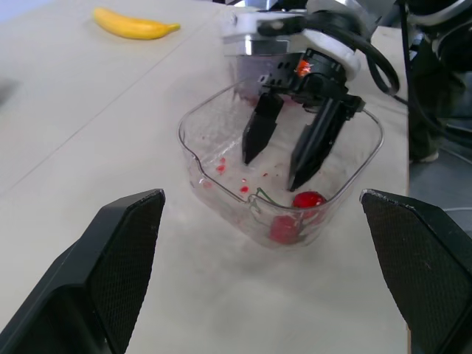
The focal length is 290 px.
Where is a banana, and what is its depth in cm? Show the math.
Location: (123, 26)
Endpoints: (132, 38), (136, 18)
Size in pixels = sqrt((136 - 132)**2 + (38 - 18)**2) = 20 px
True size ~ 3.6 cm
Distance from the camera = focal length * true size / size in pixels = 290 * 3.6 / 20 = 52.2 cm
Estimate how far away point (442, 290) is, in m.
0.063
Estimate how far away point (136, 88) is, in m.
0.428
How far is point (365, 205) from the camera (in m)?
0.100
